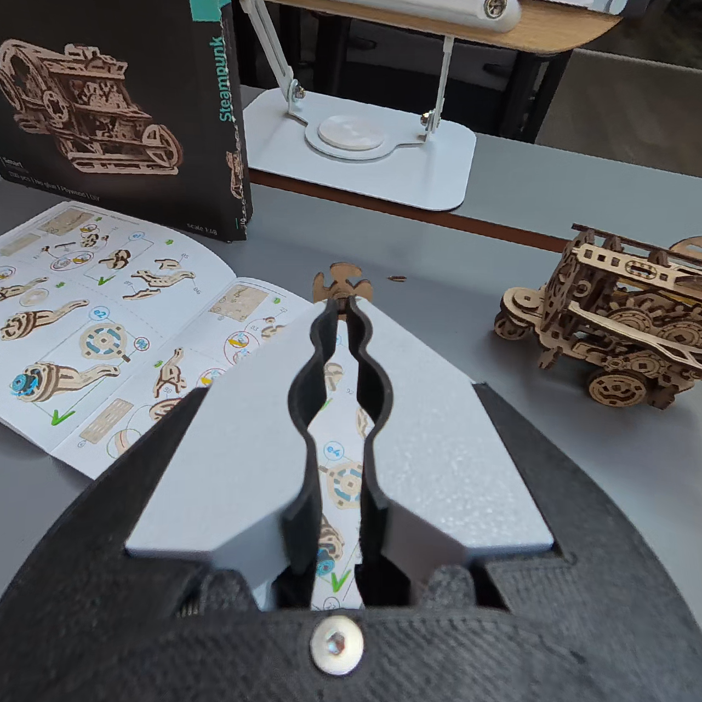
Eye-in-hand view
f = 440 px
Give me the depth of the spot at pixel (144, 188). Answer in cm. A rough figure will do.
It's roughly 29 cm from the lens.

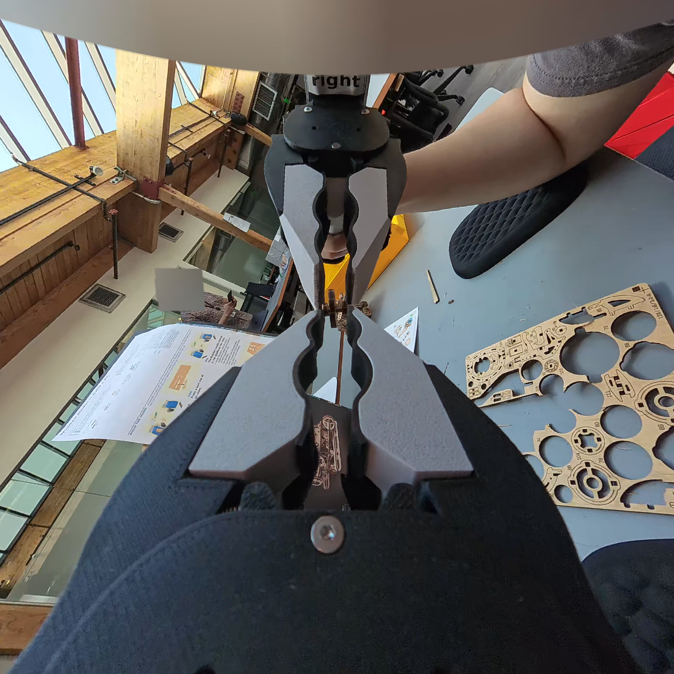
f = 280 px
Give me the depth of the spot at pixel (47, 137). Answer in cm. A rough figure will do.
It's roughly 382 cm from the lens.

